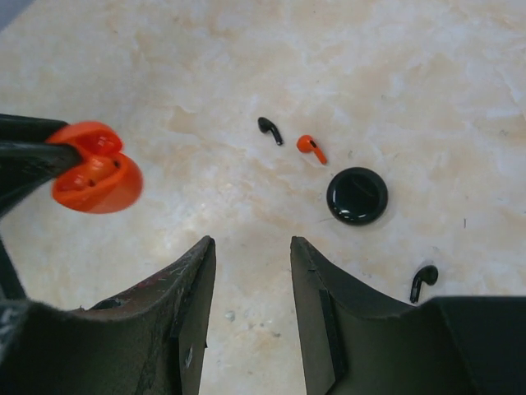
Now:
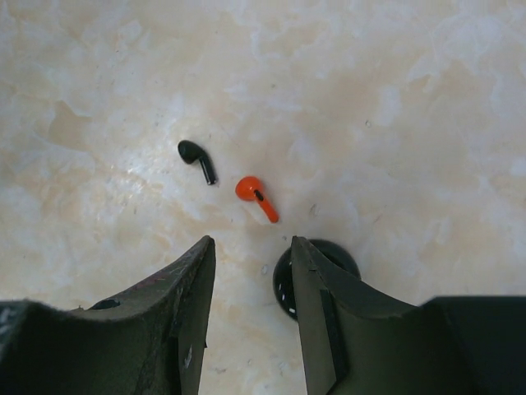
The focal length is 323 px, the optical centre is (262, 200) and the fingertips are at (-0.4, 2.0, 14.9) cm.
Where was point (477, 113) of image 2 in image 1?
[457, 82]
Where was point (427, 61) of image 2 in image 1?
[419, 55]
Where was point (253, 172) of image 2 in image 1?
[307, 133]
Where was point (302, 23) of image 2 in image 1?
[333, 43]
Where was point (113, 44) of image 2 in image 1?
[211, 69]
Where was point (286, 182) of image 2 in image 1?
[330, 138]
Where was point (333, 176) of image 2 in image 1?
[362, 132]
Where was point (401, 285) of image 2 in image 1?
[417, 199]
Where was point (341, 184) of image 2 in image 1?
[368, 136]
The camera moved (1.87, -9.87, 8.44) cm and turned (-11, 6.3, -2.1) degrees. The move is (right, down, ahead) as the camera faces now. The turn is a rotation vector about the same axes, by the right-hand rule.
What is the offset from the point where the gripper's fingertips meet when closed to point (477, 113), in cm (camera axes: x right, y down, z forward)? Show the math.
Match in image 1: (457, 82)
Lens distortion: small
With the camera's turn undone = (457, 82) rotated by (11, -6.3, 2.1) degrees = (431, 23)
Shift in y = 23 - 113 = -90 px
Pixels from centre = 23 - 200 = -177 px
Depth = (focal length * move down - pixels from centre * move ahead) / shift = (323 * (-9.87) - (-177) * 8.44) / (-90) = (-3188.01 - (-1493.88)) / (-90) = -1694.13 / (-90) = 18.8 cm
Right of the camera ≈ 12.6 cm
Down from the camera ≈ -5.2 cm
From the fingertips = (right, down, depth) - fingertips = (12.6, -5.2, 18.8) - (-0.4, 2.0, 14.9) = (13.0, -7.2, 3.9) cm
Would the fingertips close on that exact spot? no
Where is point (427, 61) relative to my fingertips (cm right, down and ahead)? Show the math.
Match in image 1: (419, 55)
Lens distortion: small
With the camera's turn undone = (419, 55) rotated by (11, -6.3, 2.1) degrees = (398, -12)
Shift in y = -12 - 61 = -73 px
Pixels from centre = -12 - 200 = -212 px
Depth = (focal length * move down - pixels from centre * move ahead) / shift = (323 * (-9.87) - (-212) * 8.44) / (-73) = (-3188.01 - (-1789.28)) / (-73) = -1398.73 / (-73) = 19.2 cm
Right of the camera ≈ 9.9 cm
Down from the camera ≈ -8.4 cm
From the fingertips = (right, down, depth) - fingertips = (9.9, -8.4, 19.2) - (-0.4, 2.0, 14.9) = (10.3, -10.4, 4.3) cm
Would the fingertips close on that exact spot? no
